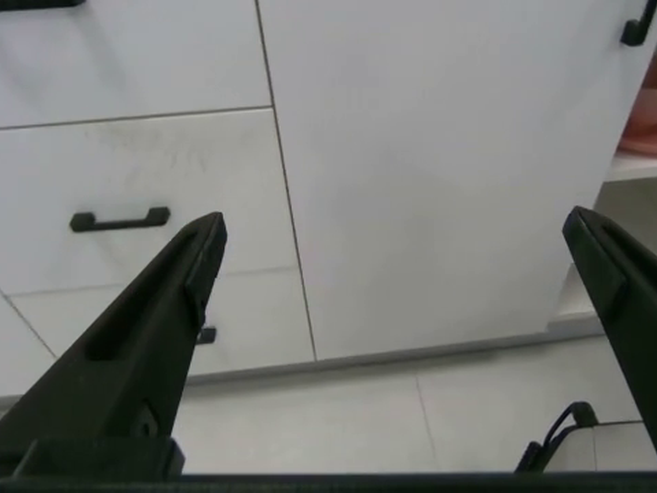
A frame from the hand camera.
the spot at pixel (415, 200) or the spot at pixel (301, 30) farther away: the spot at pixel (415, 200)
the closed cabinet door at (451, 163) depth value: 492 millimetres
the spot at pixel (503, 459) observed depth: 688 millimetres
